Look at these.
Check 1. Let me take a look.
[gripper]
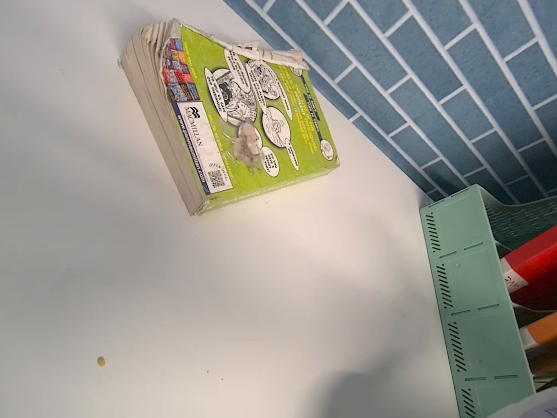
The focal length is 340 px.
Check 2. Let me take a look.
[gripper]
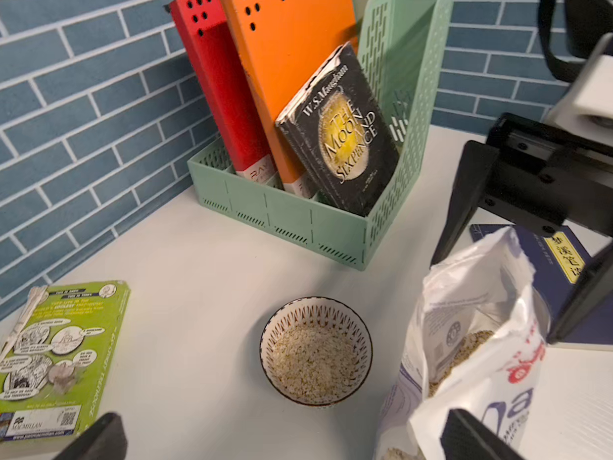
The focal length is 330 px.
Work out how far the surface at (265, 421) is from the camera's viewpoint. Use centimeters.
33.9 centimetres
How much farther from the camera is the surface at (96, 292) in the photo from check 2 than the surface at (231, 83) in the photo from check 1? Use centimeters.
14.0 centimetres
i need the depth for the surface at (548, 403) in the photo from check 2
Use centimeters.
34.7 centimetres
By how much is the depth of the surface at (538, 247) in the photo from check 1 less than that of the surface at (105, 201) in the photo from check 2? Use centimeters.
12.6 centimetres
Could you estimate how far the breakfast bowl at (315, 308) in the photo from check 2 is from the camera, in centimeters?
38.0 centimetres
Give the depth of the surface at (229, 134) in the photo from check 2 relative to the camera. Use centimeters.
46.5 centimetres
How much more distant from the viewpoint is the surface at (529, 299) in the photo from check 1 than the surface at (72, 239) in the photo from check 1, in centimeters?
25.1 centimetres
